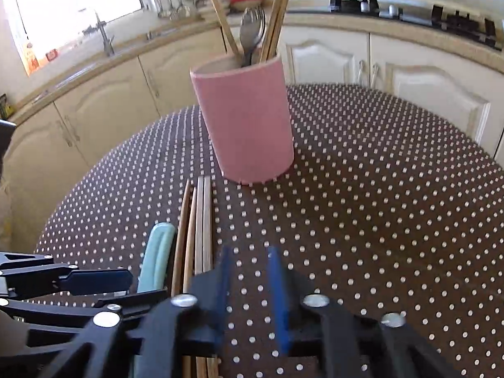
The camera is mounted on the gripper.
> What depth would a depth sensor at the camera report for the metal spoon located at (251, 22)?
Approximately 20.0 cm.
> Teleop here, how wide is the pink cup located at (244, 105) so I can set the jaws?
Approximately 7.4 cm.
> How far does the black hob located at (417, 14) sit from the pink cup located at (244, 105)?
Approximately 82.2 cm.
